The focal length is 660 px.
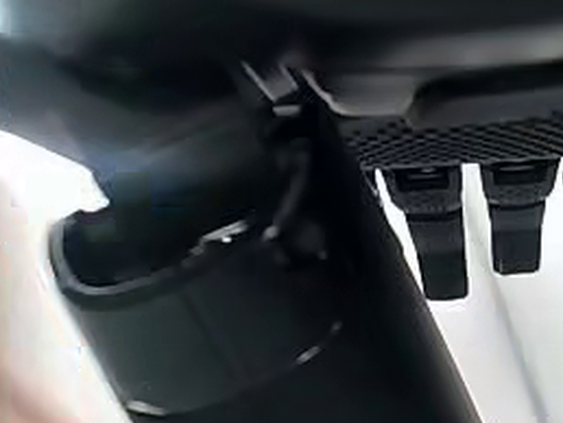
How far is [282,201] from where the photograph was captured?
0.208 ft

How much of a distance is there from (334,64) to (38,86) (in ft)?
0.081

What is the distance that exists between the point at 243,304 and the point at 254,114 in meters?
0.017

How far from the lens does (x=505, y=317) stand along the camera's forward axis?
689 millimetres

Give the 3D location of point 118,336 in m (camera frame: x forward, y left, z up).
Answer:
(0.065, 0.015, -0.012)

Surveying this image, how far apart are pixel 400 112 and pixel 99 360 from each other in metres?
0.038

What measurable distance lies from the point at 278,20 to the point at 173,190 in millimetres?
18

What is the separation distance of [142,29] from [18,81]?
0.012m

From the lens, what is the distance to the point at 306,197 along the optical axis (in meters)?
0.064

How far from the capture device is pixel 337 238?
2.56 inches

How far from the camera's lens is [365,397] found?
0.217 ft

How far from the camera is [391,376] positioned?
67mm

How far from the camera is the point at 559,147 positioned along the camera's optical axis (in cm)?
8.0

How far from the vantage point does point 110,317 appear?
65 millimetres

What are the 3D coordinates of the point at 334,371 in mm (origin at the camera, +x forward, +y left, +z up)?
(65, -5, -16)

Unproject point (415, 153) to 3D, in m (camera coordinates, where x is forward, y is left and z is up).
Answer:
(0.083, -0.017, 0.007)

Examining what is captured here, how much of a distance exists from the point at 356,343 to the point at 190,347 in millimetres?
16

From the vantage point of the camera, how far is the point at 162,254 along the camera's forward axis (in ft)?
0.215
